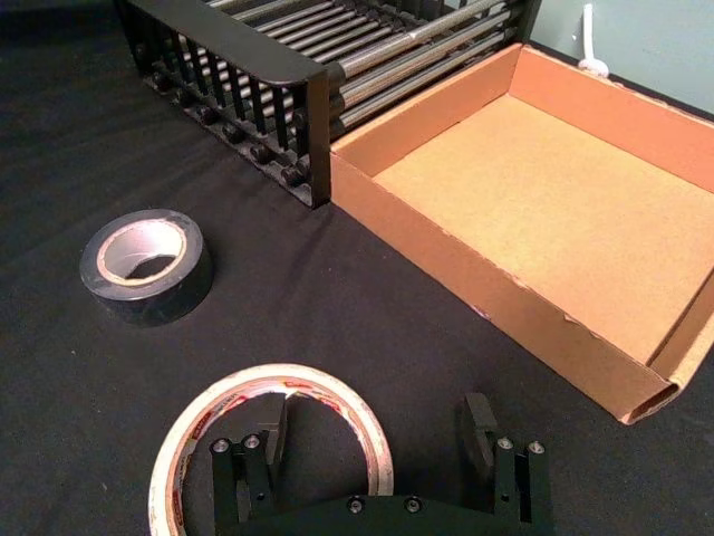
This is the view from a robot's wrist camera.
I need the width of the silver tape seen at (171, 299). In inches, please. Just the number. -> 2.2
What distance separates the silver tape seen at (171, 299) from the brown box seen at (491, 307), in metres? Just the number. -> 0.156
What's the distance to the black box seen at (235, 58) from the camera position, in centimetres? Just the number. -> 21.3
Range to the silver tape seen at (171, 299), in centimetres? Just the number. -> 21.0
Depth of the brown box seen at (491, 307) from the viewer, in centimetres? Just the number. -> 21.7
